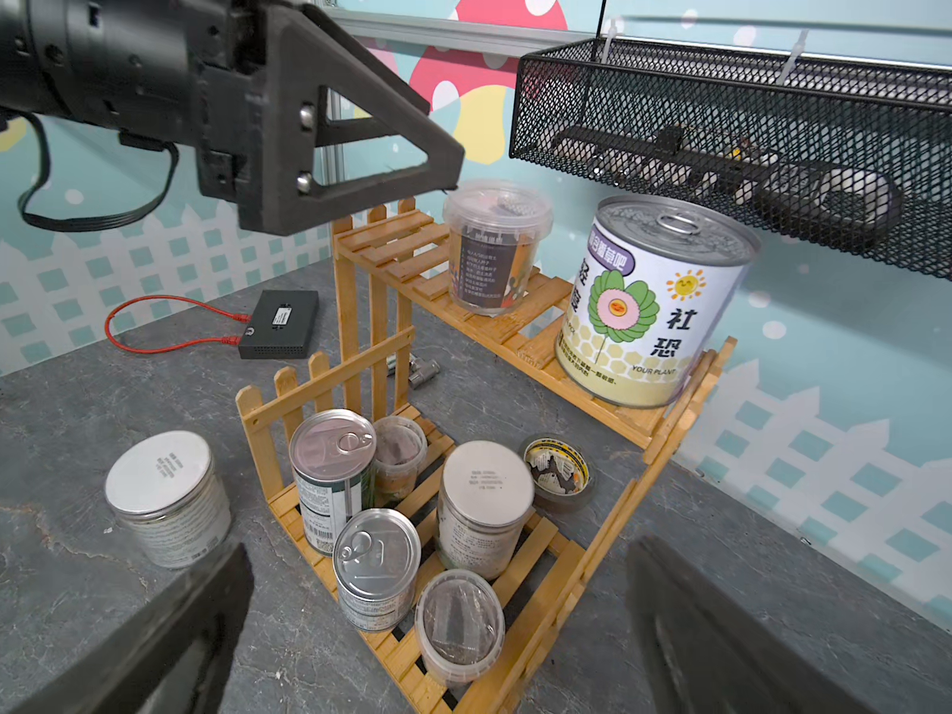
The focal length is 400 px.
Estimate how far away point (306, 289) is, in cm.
80.8
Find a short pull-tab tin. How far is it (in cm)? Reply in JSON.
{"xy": [378, 562], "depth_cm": 34.6}
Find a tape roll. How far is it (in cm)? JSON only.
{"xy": [561, 472], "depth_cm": 51.7}
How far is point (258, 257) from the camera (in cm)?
84.4
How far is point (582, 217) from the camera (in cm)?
56.8
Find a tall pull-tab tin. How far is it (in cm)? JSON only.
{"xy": [333, 469], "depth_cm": 33.9}
